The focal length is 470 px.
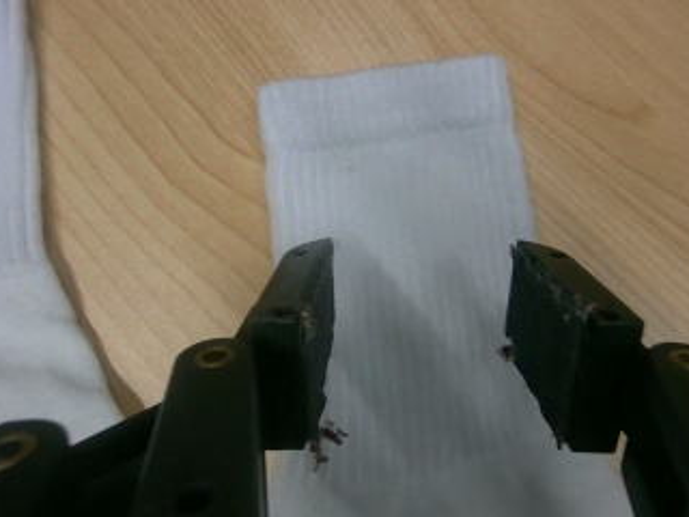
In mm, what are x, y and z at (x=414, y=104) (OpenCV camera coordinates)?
(21, -45, 135)

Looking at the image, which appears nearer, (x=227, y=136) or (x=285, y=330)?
(x=285, y=330)

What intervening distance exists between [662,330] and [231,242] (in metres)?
0.12

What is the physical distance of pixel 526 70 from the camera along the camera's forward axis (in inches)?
5.41

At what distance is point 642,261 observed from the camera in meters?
0.12

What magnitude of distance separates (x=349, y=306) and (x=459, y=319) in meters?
0.03

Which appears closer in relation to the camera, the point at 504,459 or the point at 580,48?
the point at 504,459

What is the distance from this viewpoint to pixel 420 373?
0.389 feet

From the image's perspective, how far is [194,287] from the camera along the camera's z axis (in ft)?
0.42

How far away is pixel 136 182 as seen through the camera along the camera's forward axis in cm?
13.6

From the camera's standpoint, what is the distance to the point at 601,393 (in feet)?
0.22

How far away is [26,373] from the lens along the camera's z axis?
0.394 feet

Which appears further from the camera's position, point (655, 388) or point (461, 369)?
point (461, 369)

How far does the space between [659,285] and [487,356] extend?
0.05 metres

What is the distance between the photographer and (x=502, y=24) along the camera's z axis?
0.465 feet

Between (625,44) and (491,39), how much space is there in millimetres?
41

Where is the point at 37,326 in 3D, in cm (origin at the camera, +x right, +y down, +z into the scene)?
(-7.7, 1.7, 12.3)

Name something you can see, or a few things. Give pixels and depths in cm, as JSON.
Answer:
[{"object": "sock", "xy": [405, 216], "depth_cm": 12.8}]
